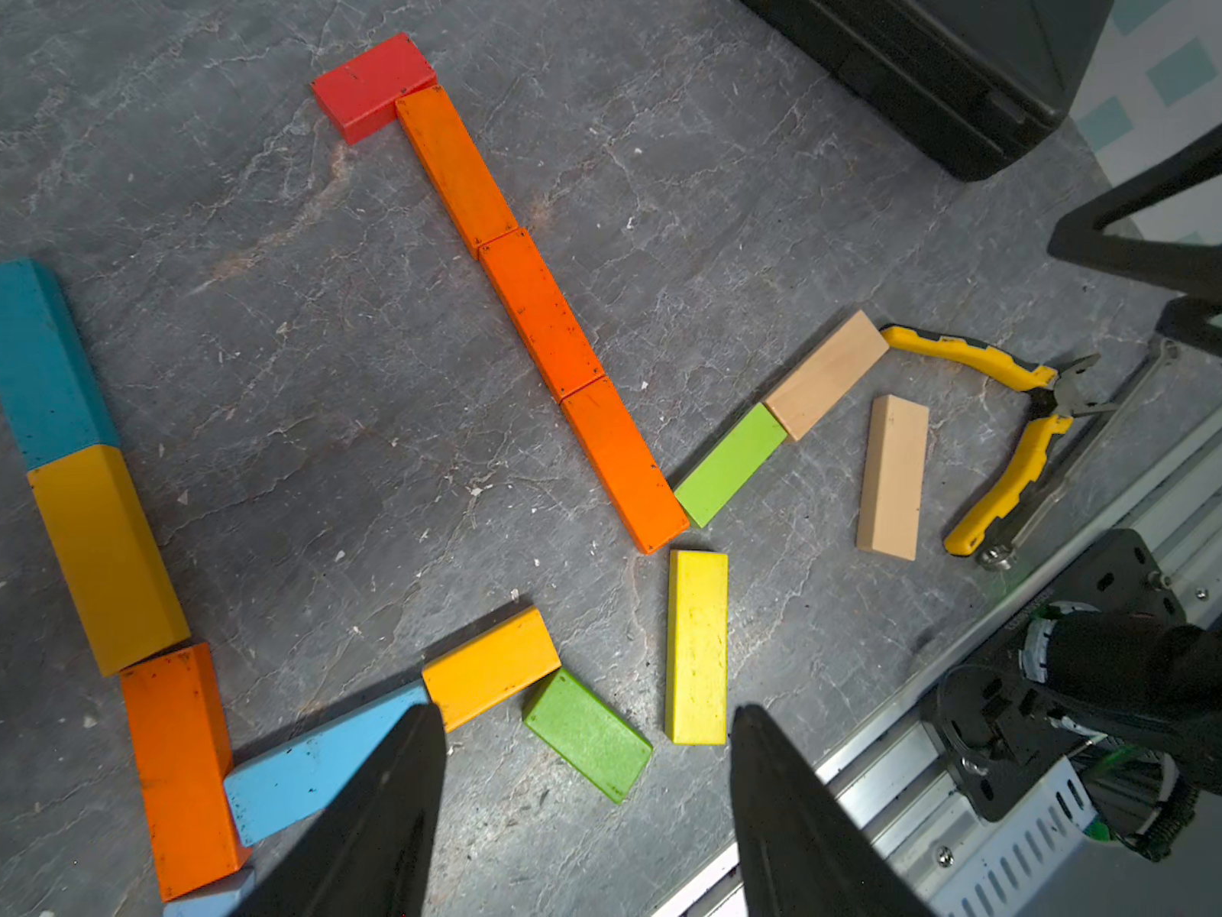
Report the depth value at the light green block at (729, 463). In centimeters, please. approx. 29cm
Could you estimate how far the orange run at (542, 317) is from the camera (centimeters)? approx. 28cm
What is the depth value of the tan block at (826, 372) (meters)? approx. 0.31m
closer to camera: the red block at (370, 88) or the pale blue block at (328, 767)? the pale blue block
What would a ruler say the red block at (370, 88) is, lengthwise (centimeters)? approx. 6cm
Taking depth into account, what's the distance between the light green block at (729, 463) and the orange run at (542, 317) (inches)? approx. 5in
